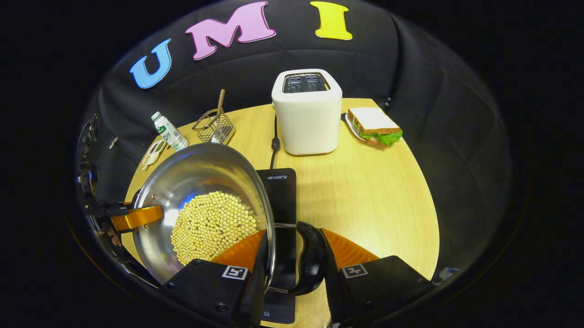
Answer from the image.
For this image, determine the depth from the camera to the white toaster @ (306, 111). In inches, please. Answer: about 8.8 in
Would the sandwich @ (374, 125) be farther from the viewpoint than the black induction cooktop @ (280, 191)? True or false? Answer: true
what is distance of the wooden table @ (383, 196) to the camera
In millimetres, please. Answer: about 241 mm
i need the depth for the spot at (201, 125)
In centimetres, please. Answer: about 52.9 cm
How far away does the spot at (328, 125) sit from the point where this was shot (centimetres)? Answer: about 25.0 cm
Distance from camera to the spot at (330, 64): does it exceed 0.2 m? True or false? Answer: true
